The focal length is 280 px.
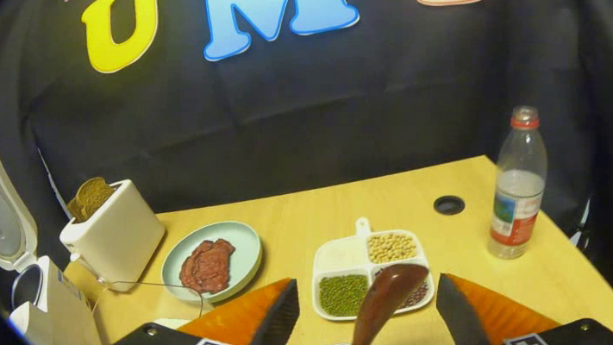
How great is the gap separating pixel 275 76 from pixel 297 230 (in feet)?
1.141

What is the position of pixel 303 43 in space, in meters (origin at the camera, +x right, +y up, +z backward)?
(-0.016, 0.292, -0.503)

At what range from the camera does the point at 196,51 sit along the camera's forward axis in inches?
20.95

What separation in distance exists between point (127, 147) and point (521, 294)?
90.7 cm

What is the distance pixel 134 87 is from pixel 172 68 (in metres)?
0.135

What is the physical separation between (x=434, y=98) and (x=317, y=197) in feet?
1.114

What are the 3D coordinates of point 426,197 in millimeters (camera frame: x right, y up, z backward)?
(212, -51, -458)

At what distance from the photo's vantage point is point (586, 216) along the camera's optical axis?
47.3 cm

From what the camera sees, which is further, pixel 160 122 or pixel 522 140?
pixel 160 122

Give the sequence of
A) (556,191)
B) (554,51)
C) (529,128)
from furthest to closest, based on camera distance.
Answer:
(556,191)
(554,51)
(529,128)

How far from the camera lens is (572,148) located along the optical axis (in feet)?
1.428

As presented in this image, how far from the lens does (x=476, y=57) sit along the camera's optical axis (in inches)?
18.00

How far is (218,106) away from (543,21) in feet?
2.561

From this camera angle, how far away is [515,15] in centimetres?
38.5

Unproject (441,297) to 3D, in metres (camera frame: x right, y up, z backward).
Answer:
(0.071, -0.080, -0.126)

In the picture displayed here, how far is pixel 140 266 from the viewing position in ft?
1.502

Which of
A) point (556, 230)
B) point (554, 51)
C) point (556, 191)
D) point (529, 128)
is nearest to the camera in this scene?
point (529, 128)

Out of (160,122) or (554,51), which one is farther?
(160,122)

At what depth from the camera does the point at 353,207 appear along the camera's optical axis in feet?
1.627

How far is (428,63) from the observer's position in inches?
19.04

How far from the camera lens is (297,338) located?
0.930 ft

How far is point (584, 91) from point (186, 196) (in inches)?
41.80

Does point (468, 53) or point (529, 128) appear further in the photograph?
point (468, 53)
